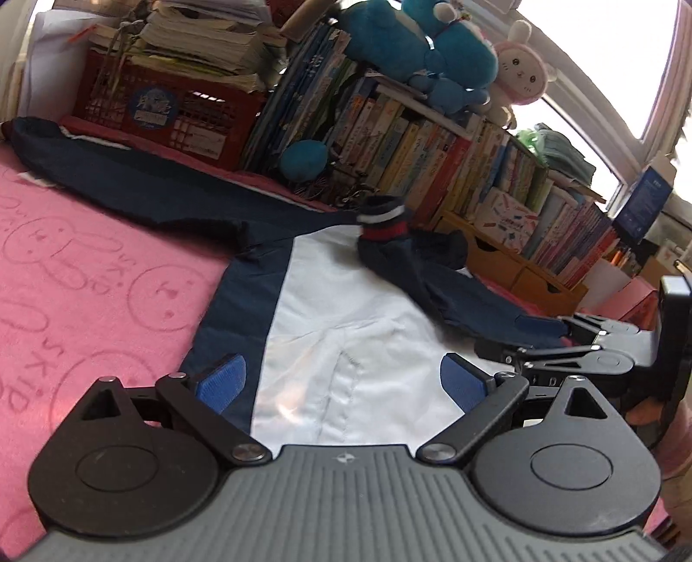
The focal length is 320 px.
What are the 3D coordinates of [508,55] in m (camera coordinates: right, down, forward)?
(0.346, -0.473, 0.498)

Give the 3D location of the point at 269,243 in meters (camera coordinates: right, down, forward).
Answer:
(-0.070, -0.034, 0.294)

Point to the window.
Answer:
(605, 100)

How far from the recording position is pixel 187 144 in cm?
44.9

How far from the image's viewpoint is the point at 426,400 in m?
0.22

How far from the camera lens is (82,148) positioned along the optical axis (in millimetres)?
270

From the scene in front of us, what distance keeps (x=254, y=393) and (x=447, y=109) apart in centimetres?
57.1

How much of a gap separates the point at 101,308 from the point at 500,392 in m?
0.22

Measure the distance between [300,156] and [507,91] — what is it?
47.8 cm

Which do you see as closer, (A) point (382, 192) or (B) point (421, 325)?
(B) point (421, 325)

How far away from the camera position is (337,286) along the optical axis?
0.976 ft

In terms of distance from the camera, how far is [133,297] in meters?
0.18

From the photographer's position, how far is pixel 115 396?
0.07 metres

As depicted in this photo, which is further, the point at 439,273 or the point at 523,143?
the point at 523,143

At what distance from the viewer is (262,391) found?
0.533 feet

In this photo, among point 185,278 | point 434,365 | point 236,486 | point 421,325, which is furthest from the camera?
point 421,325

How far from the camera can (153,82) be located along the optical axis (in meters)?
0.39

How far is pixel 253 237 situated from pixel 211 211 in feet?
0.21
